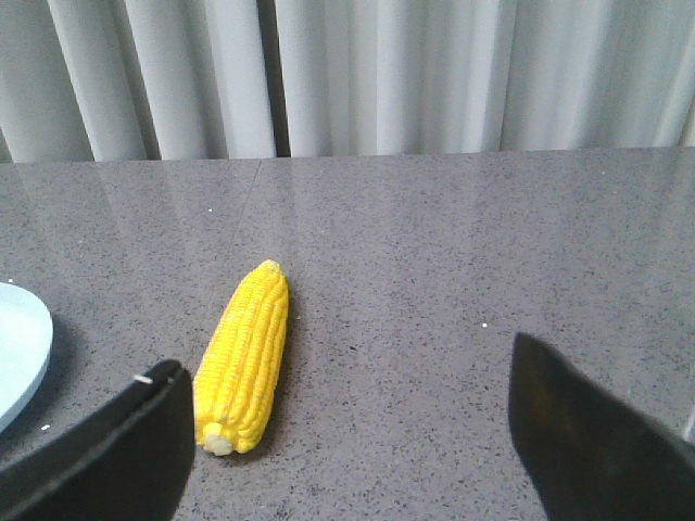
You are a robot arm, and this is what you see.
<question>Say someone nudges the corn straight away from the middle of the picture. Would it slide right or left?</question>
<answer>left</answer>
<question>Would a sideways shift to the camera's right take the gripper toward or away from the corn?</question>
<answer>away from</answer>
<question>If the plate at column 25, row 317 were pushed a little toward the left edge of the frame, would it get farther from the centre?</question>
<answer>yes</answer>
